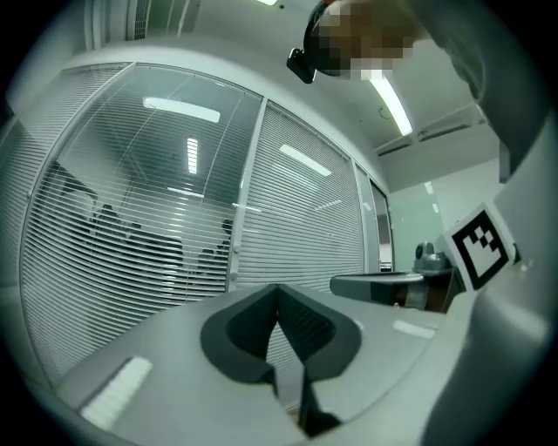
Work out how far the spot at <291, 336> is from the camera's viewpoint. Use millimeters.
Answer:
approximately 82 mm
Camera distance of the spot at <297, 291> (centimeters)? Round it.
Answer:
approximately 9 cm
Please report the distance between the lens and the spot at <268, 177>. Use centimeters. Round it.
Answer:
approximately 67 cm
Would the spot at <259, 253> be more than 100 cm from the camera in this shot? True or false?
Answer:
false
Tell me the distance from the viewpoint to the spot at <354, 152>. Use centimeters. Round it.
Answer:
approximately 141 cm
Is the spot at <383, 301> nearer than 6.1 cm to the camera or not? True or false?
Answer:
false
